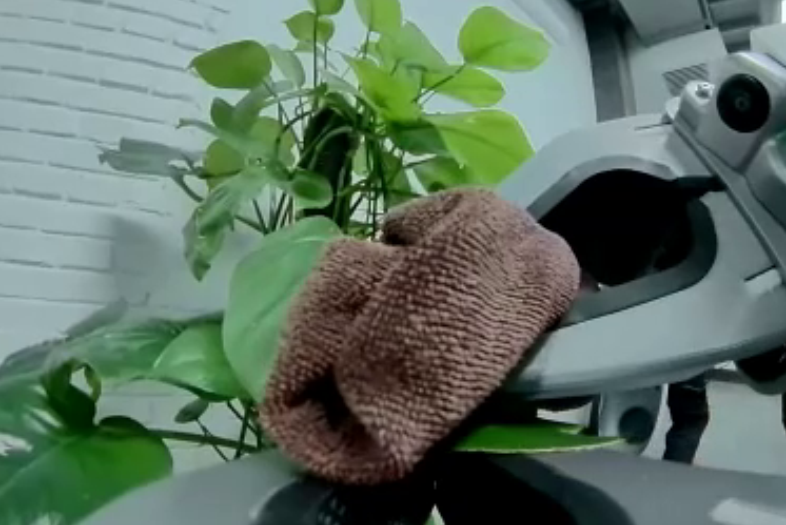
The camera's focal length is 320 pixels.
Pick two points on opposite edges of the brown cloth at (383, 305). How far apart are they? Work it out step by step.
Real span ≈ 5.0 cm
Endpoints: (327, 249), (479, 401)
Span in pixels = √((479 − 327)² + (401 − 249)²) = 215 px
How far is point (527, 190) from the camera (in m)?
0.117
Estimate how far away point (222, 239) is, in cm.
21.5
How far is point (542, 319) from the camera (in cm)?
8.9
